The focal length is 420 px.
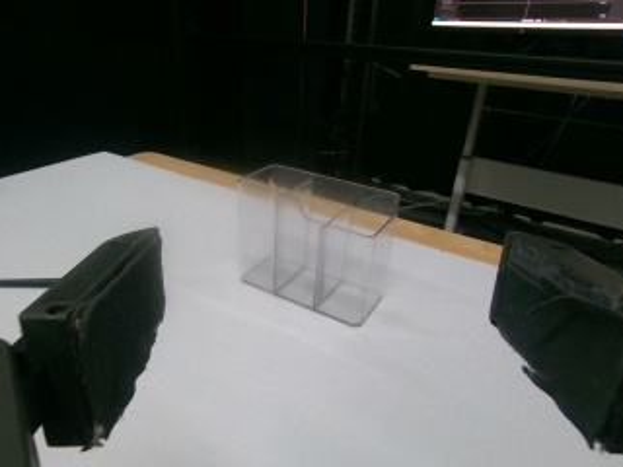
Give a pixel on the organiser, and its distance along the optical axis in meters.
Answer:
(316,242), 0.339 meters

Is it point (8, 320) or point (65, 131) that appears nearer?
point (8, 320)

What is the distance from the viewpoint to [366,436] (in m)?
0.264

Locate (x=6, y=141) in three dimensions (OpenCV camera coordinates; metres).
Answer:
(-0.810, -0.246, 1.069)

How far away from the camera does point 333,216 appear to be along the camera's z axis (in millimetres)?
381

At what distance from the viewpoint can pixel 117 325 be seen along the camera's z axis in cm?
7.2

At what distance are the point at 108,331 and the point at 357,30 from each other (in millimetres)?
1934

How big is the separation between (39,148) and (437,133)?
5.619ft

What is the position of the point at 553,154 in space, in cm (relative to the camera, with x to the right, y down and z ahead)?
(100.1, -32.7, 180.9)

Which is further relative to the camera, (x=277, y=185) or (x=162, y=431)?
(x=277, y=185)

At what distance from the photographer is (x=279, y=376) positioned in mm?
301

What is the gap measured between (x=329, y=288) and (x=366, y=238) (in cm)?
6.1

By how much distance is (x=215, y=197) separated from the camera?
58.1 cm

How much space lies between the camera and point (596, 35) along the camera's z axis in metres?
1.378

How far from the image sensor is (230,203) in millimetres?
566

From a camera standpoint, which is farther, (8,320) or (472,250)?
(472,250)

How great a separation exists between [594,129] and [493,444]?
1.842 m

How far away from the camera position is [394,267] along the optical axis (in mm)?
447
